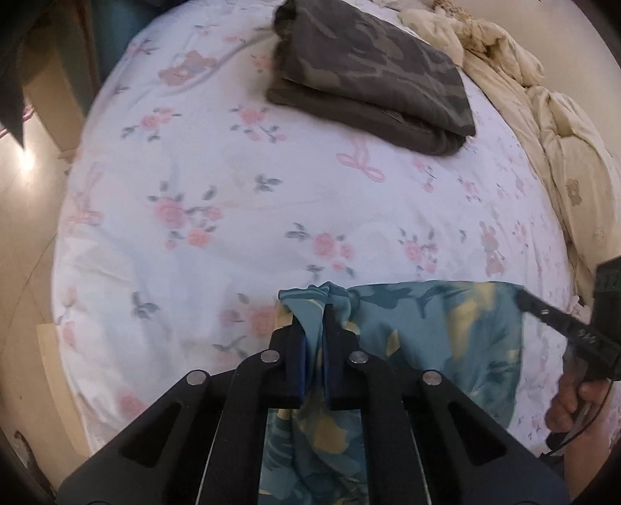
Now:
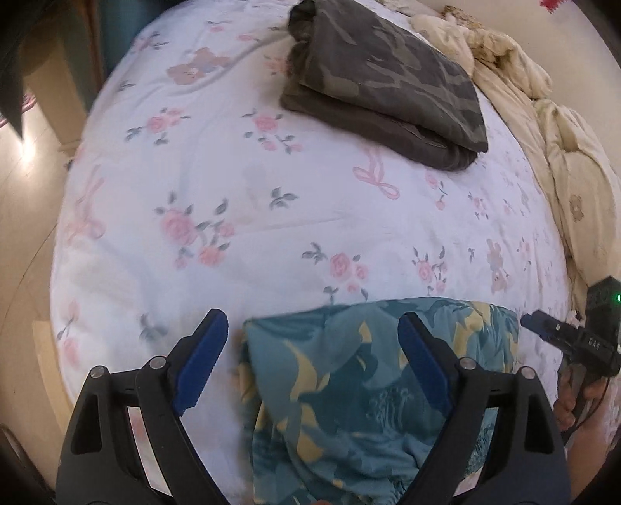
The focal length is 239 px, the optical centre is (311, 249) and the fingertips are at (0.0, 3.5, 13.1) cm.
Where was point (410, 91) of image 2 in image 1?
[393, 80]
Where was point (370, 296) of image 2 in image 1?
[356, 274]
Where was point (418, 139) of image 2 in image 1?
[402, 125]
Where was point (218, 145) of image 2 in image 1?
[206, 138]
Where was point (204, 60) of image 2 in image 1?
[193, 61]
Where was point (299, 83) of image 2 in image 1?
[282, 78]
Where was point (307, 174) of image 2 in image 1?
[291, 160]
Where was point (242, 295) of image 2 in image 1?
[228, 273]
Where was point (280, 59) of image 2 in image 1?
[266, 57]
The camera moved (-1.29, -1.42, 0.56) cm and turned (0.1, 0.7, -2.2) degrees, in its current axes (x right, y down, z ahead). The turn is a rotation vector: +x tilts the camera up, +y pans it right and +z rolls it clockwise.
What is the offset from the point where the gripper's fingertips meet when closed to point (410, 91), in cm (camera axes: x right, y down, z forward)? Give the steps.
Same point in image 1: (393, 80)
Lens distortion: too large to triangulate
Estimated depth ~ 20.6 cm
Right of the camera ~ 11.0 cm
Down from the camera ~ -17.5 cm
Offset = (right, down, depth) - fingertips = (11.0, -17.5, 20.6) - (0.0, 3.5, 13.1) = (11.0, -21.0, 7.5) cm
Is that point where the fingertips would close? no
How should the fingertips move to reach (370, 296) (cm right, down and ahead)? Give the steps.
Same point in image 1: (356, 274)
Lens distortion: small
With the camera's turn undone = (356, 274) rotated by (-0.1, -0.7, 2.2) degrees = (352, 276)
Disparity in y = 276 - 296 = -20 px
Pixels from centre = 276 - 249 = 27 px
Depth = (focal length * move down - pixels from centre * move ahead) / disparity = (239 * (-1.42) - 27 * 0.56) / (-20) = (-339.38 - 15.12) / (-20) = -354.5 / (-20) = 17.7 cm
Right of the camera = (x - centre x) * depth / focal length = (370 - 311) * 17.7 / 239 = 4.4 cm
Down from the camera = (y - centre y) * depth / focal length = (296 - 249) * 17.7 / 239 = 3.5 cm
Offset = (right, down, depth) - fingertips = (4.4, 3.5, 17.7) - (0.0, 3.5, 13.1) = (4.4, 0.0, 4.6) cm
Is that point where the fingertips would close? no
